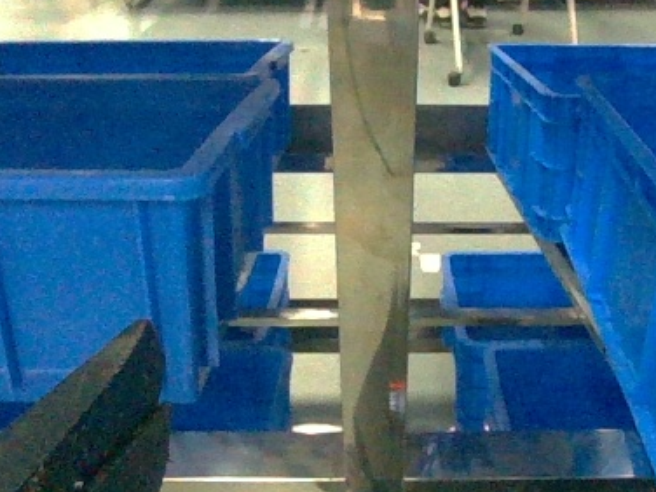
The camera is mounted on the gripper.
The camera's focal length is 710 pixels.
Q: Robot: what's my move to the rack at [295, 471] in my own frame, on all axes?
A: 0.073 m to the left, 0.318 m down and 0.221 m forward.
